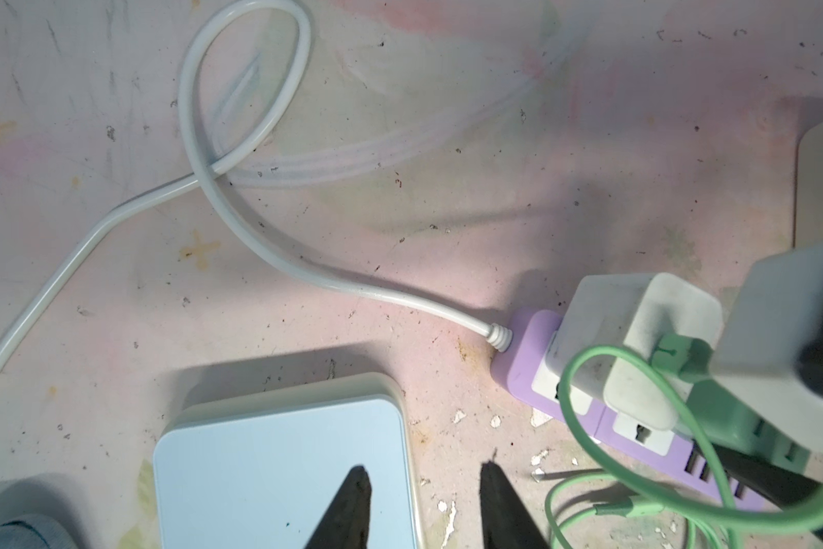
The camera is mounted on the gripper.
> Do you need to move left to be aligned with the purple power strip?
No
> Is the white adapter left or right of the gripper, and by how much? Round it. Reply in plain English.
The lateral move that lines the hand up with the white adapter is 8 centimeters to the right.
> How far must I push the gripper forward so the fingertips line up with the purple power strip? Round it. Reply in plain English.
Projected onto the approach axis, the distance from the fingertips to the purple power strip comes to 8 centimeters.
> how much further forward from the jaw tips to the white adapter
Round it. Reply in plain English.
The forward distance from the fingertips along the gripper's axis to the white adapter is 6 centimeters.
